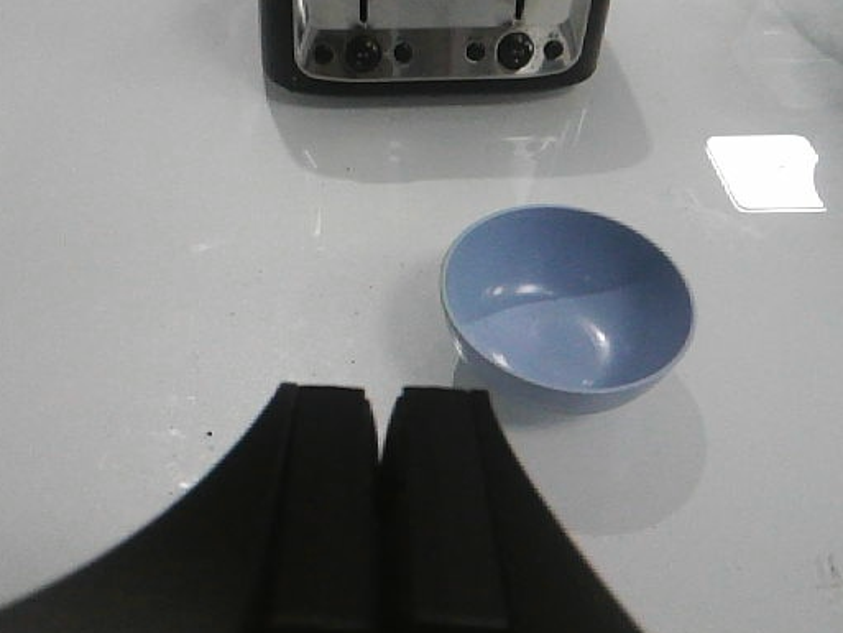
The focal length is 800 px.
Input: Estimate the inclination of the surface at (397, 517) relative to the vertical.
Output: 21°
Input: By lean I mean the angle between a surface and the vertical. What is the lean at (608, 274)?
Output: 29°
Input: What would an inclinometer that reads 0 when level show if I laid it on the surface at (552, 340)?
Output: 5°
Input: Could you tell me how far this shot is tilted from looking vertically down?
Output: 40°
